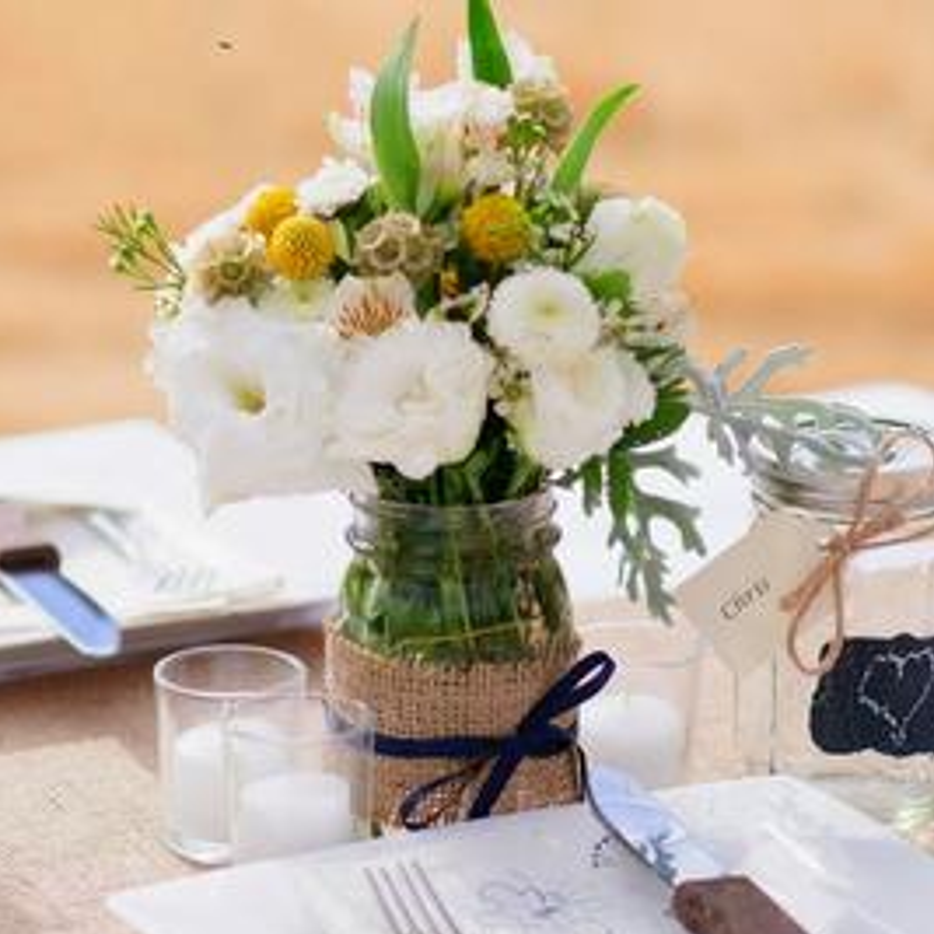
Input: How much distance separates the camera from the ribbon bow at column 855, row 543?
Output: Approx. 1.61 m
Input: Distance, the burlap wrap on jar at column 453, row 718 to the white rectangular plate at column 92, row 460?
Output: Approx. 0.45 m
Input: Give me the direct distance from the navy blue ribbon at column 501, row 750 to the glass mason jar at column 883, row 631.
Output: Approx. 0.15 m
